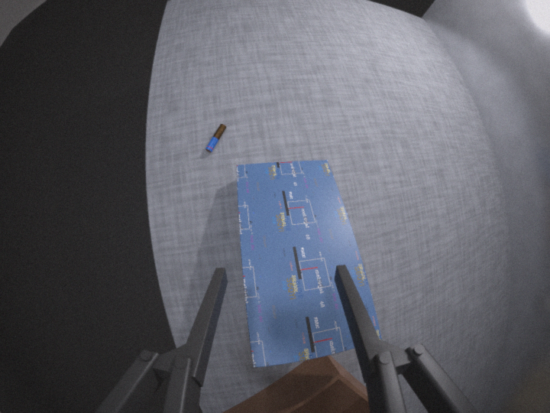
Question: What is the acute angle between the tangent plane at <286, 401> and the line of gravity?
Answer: about 0°

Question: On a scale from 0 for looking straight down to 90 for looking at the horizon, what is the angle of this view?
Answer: about 10°

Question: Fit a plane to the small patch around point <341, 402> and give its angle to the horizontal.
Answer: about 0°

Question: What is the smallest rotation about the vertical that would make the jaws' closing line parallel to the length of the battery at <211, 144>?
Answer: about 64°

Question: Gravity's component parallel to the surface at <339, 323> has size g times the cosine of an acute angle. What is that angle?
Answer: about 64°

